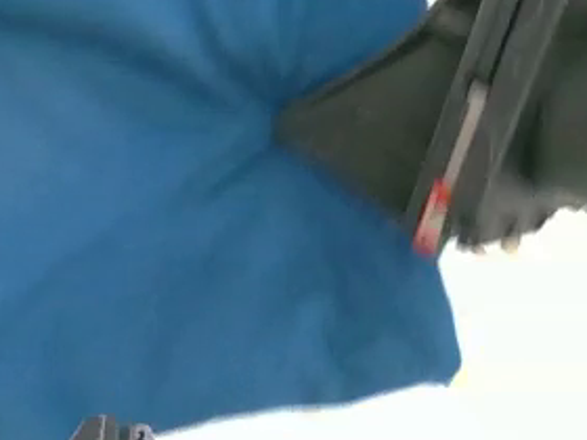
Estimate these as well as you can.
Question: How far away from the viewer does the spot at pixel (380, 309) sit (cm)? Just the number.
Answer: 34.0

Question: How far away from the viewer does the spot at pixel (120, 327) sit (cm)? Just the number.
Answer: 28.1

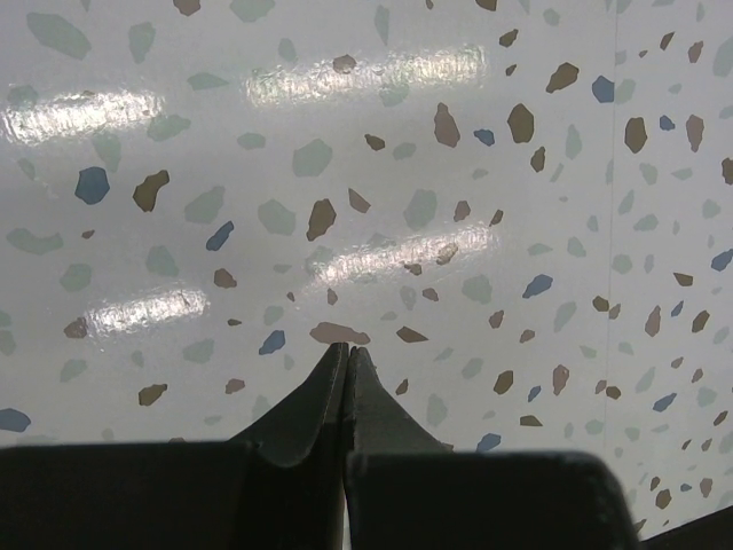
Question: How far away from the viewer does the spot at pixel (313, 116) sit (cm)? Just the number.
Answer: 19.6

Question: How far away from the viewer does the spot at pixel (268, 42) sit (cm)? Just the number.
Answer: 18.3

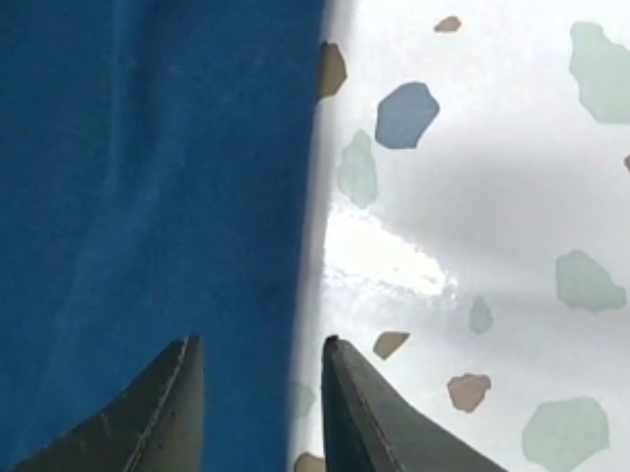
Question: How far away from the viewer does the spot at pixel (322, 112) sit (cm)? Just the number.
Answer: 18.3

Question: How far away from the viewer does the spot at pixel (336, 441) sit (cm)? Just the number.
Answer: 12.2

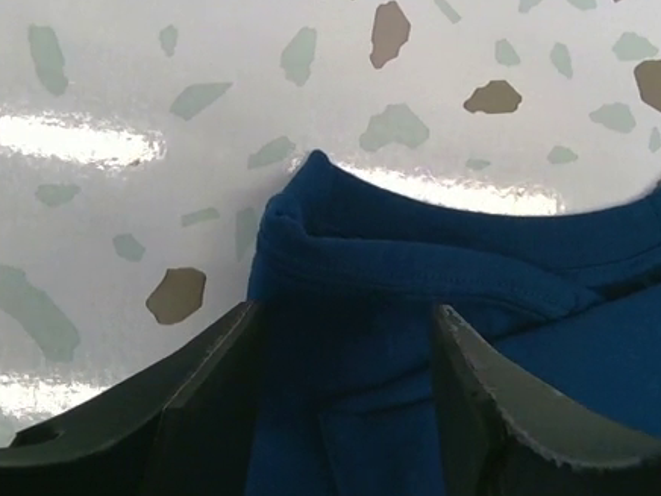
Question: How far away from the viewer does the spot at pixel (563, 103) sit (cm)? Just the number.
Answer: 18.9

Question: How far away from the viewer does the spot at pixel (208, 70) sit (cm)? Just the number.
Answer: 17.3

